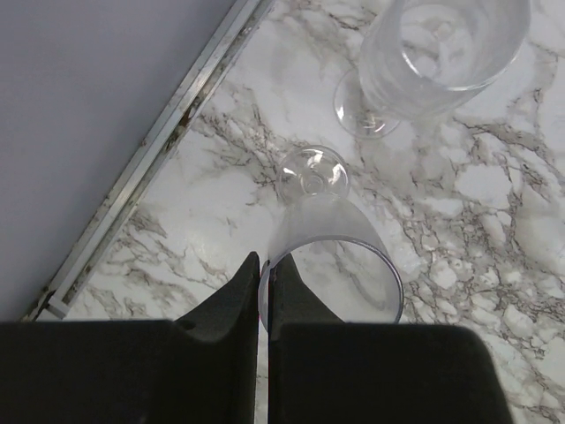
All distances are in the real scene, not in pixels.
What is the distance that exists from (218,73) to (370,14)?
150mm

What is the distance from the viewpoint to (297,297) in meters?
0.093

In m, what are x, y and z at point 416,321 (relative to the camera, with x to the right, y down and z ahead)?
(0.133, 0.106, 0.352)

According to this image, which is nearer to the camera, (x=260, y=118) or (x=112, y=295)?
(x=260, y=118)

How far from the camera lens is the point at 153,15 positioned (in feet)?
0.810

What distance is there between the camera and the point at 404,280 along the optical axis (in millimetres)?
348

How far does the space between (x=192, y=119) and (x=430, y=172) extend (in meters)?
0.235

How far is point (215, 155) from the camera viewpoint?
0.334m

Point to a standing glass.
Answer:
(331, 238)

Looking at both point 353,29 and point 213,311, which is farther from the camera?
point 353,29

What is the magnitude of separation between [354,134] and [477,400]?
31.8 centimetres

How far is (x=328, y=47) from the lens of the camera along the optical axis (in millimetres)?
319

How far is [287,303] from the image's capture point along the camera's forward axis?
88 mm

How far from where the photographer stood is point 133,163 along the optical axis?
33.9 cm

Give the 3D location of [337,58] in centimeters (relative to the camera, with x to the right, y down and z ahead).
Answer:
(4.8, -14.7, 32.0)

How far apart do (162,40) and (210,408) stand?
0.294 m

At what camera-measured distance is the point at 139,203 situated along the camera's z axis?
34.2cm

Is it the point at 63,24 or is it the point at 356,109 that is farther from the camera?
the point at 356,109
